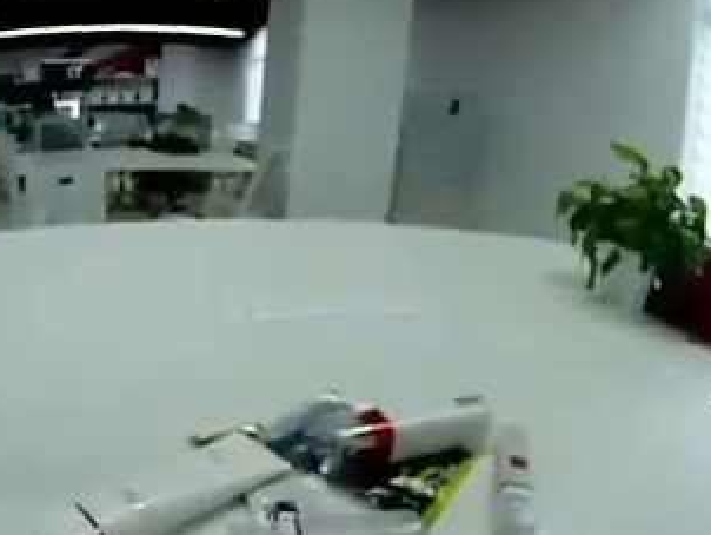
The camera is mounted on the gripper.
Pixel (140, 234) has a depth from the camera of 0.98 meters.
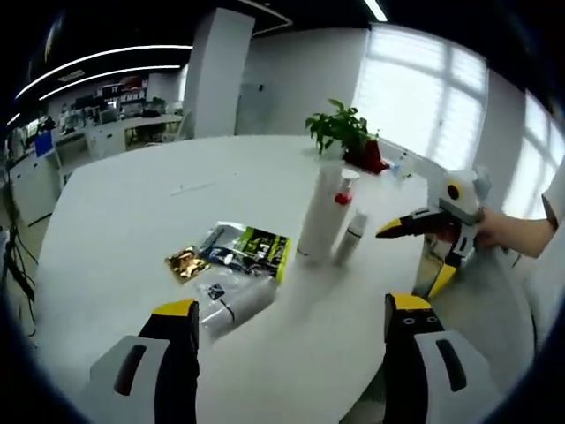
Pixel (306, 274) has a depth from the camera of 0.31 meters.
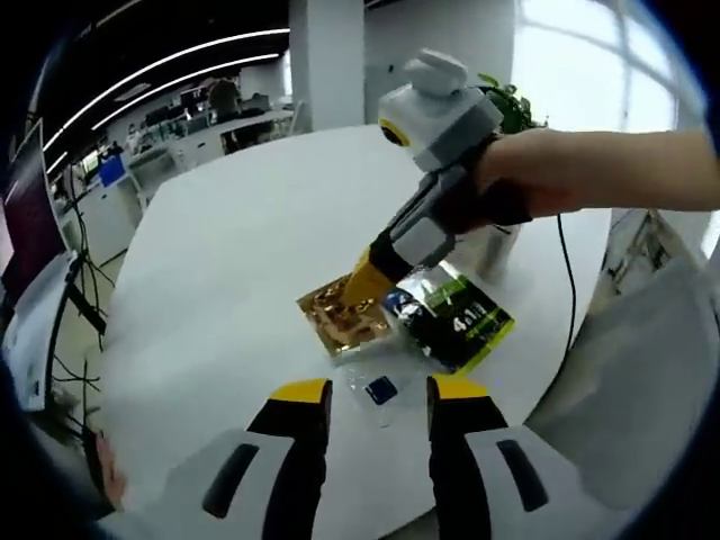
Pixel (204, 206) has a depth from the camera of 0.47 meters.
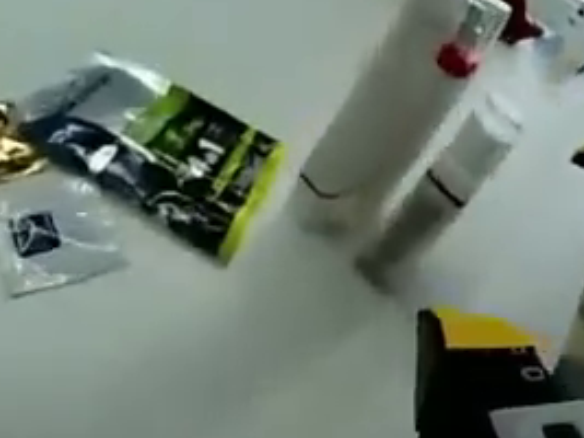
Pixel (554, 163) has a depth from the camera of 0.58 meters.
